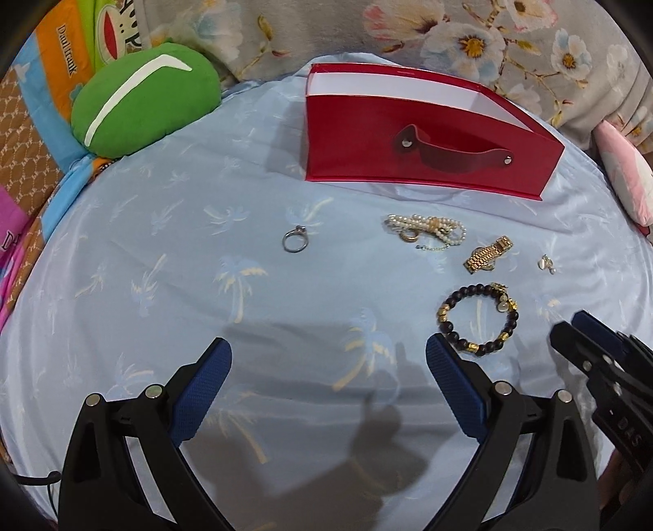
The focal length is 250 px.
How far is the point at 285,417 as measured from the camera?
0.122 meters

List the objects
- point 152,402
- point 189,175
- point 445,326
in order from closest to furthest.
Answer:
point 152,402, point 445,326, point 189,175

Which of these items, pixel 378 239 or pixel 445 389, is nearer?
pixel 445 389

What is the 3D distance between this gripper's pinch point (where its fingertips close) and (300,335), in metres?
0.029

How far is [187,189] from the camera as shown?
0.827 feet

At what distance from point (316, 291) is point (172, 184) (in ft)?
0.782

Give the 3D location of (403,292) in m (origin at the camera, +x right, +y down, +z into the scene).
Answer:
(0.054, 0.019, 0.171)

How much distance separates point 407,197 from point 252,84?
0.527 metres

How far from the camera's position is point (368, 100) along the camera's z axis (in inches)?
7.13

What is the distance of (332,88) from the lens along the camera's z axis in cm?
35.9

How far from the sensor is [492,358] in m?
0.136

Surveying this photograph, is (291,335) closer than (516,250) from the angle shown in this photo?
Yes

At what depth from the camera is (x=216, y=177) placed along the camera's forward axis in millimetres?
261

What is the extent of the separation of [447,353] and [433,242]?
5.05 inches

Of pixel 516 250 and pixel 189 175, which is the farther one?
pixel 189 175

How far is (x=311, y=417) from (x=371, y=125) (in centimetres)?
23.2

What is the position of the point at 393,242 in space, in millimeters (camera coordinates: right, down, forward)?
(54, -19, 199)

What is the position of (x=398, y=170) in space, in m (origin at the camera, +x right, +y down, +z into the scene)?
(0.076, -0.098, 0.242)

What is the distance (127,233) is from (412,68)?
494 millimetres

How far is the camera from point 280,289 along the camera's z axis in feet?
0.568

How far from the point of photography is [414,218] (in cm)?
20.0

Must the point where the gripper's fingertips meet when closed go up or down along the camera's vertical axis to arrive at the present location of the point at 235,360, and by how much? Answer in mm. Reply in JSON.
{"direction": "down", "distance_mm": 25}

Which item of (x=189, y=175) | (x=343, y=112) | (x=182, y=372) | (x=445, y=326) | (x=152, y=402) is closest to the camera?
(x=152, y=402)

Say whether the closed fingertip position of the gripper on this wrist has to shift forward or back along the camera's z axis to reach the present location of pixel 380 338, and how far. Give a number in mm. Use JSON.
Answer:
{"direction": "forward", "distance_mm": 21}

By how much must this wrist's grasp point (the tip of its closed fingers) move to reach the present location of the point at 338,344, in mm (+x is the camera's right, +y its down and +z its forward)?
(8, 14, 19)

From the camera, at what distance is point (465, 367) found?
0.262 ft

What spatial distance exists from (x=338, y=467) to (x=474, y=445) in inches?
3.29
